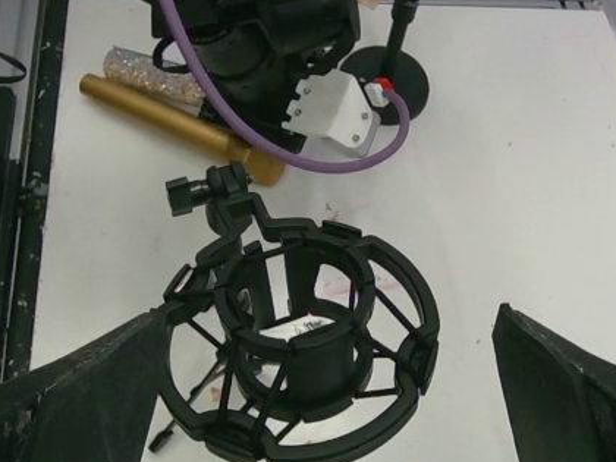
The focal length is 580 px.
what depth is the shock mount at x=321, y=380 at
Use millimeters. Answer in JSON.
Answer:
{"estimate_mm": 187}
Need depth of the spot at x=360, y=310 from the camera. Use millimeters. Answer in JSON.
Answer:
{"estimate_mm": 184}
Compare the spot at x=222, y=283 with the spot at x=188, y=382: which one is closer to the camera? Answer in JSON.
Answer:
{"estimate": "spot at x=222, y=283"}
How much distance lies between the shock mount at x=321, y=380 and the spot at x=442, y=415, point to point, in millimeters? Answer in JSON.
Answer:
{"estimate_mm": 371}
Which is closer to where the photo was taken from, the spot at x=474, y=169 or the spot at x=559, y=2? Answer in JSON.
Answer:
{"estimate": "spot at x=474, y=169"}
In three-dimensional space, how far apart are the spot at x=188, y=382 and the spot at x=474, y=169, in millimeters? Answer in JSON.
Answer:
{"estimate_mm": 381}
